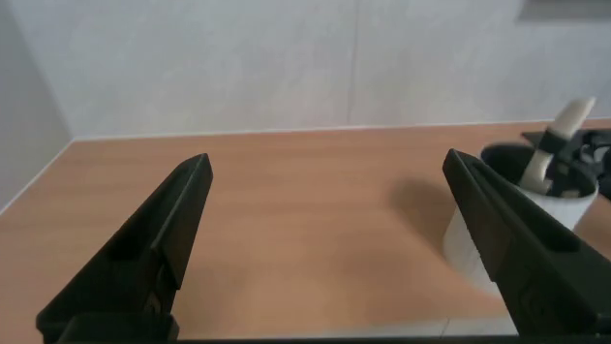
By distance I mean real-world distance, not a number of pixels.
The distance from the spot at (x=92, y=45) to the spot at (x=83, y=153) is 26.8 cm.
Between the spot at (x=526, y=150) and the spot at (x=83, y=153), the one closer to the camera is the spot at (x=526, y=150).
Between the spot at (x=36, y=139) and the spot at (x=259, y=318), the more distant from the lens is the spot at (x=36, y=139).
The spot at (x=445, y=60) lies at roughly 86.3 cm from the camera.
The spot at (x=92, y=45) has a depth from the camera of 75.7 cm.
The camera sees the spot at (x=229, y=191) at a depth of 68.4 cm.
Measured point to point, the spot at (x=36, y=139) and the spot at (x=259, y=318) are 71.6 cm apart.
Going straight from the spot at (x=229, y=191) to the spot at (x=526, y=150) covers 54.4 cm.
